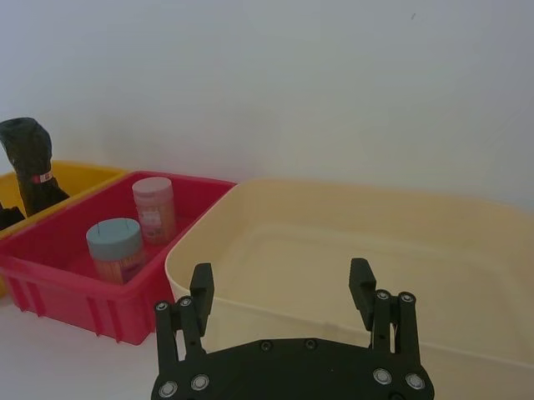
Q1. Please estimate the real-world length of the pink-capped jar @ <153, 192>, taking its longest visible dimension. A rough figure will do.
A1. 90 mm

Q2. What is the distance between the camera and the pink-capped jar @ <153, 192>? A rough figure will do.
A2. 408 mm

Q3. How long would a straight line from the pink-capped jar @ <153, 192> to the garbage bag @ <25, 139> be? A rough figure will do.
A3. 166 mm

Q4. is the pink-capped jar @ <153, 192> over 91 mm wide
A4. no

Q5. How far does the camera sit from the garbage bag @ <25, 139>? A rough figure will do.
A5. 396 mm

